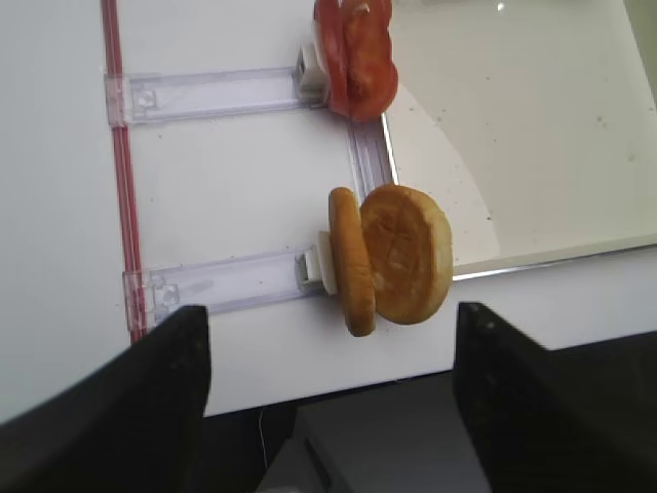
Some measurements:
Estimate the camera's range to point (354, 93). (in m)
0.349

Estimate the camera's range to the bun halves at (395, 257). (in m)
0.311

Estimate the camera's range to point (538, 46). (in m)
0.414

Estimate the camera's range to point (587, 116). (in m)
0.409

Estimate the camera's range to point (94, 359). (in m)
0.324

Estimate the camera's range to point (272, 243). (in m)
0.354

